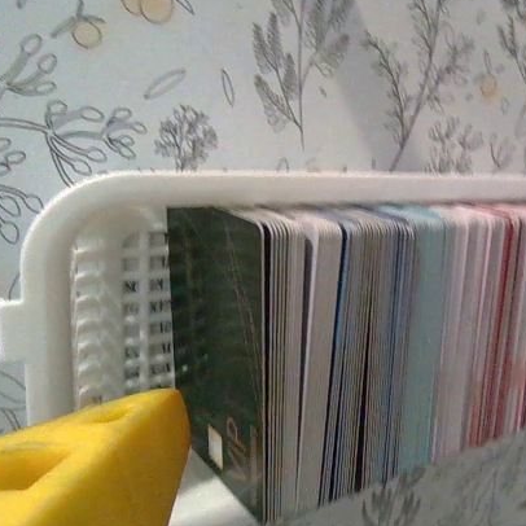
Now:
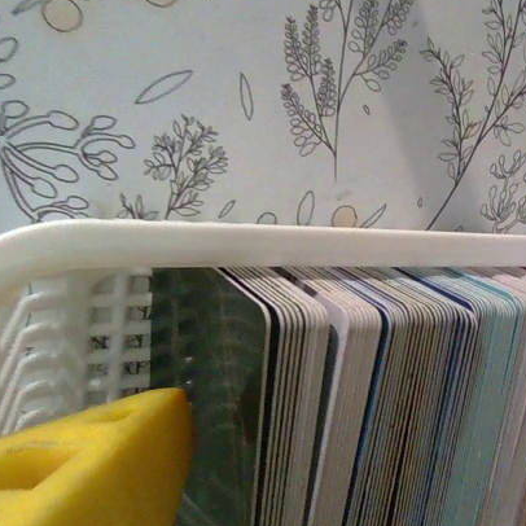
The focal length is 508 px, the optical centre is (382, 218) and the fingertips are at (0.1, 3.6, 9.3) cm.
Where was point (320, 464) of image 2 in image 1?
[308, 340]
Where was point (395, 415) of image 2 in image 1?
[360, 305]
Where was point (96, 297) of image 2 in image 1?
[126, 250]
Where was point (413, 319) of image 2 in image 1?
[366, 232]
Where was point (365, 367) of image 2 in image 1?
[334, 267]
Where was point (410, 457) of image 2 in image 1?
[374, 340]
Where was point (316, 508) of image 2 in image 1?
[308, 376]
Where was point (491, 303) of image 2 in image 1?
[424, 221]
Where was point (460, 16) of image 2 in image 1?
[390, 12]
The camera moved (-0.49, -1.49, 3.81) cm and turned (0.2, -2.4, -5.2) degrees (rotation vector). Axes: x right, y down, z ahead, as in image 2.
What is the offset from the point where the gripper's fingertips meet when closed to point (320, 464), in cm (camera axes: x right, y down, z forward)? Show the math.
Same point in image 1: (308, 340)
Lens distortion: small
Corrected for the turn = (308, 340) rotated by (-0.2, 2.4, 5.2) degrees = (319, 335)
Shift in y = 335 - 464 = -129 px
Pixels from centre = 335 - 218 = 117 px
Depth = (focal length * move down - pixels from centre * move ahead) / shift = (508 * (-1.49) - 117 * 3.81) / (-129) = (-756.92 - 445.77) / (-129) = -1202.69 / (-129) = 9.3 cm
Right of the camera = (x - centre x) * depth / focal length = (320 - 382) * 9.3 / 508 = -1.1 cm
Down from the camera = (y - centre y) * depth / focal length = (464 - 218) * 9.3 / 508 = 4.5 cm
From the fingertips = (right, down, depth) - fingertips = (-1.1, 4.5, 9.3) - (0.1, 3.6, 9.3) = (-1.2, 0.9, 0.0) cm
Between the fingers? yes
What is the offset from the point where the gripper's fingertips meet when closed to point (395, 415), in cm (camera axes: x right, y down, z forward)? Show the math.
Same point in image 1: (360, 305)
Lens distortion: small
Corrected for the turn = (360, 305) rotated by (-0.2, 2.4, 5.2) degrees = (373, 305)
Shift in y = 305 - 415 = -110 px
Pixels from centre = 305 - 218 = 87 px
Depth = (focal length * move down - pixels from centre * move ahead) / shift = (508 * (-1.49) - 87 * 3.81) / (-110) = (-756.92 - 331.47) / (-110) = -1088.39 / (-110) = 9.9 cm
Right of the camera = (x - centre x) * depth / focal length = (395 - 382) * 9.9 / 508 = 0.3 cm
Down from the camera = (y - centre y) * depth / focal length = (415 - 218) * 9.9 / 508 = 3.8 cm
From the fingertips = (right, down, depth) - fingertips = (0.3, 3.8, 9.9) - (0.1, 3.6, 9.3) = (0.2, 0.2, 0.6) cm
Between the fingers? yes
